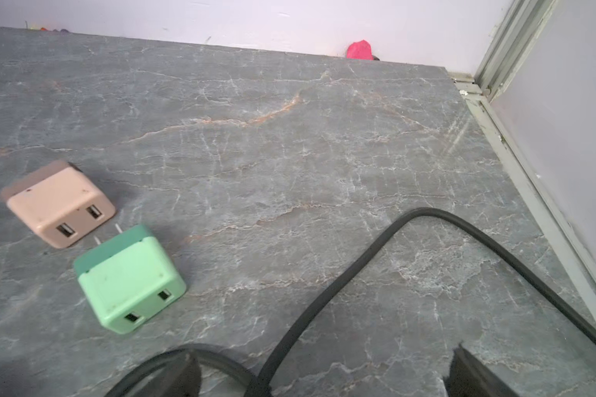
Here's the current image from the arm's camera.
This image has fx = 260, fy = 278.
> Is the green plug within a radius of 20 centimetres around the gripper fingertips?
yes
